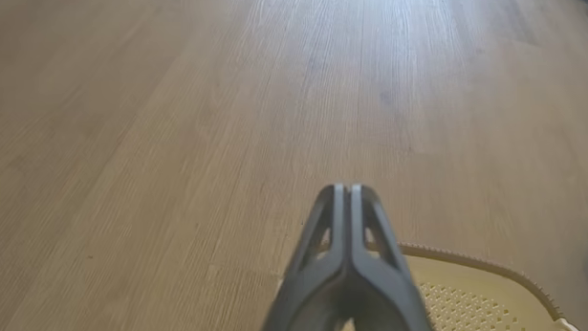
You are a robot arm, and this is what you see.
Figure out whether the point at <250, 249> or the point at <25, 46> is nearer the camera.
the point at <250, 249>

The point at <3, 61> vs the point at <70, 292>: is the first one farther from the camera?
yes

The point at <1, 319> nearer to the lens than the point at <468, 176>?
yes

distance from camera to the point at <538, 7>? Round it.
148 cm

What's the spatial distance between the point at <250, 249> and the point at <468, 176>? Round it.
42 cm

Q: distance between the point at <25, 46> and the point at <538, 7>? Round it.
147 cm

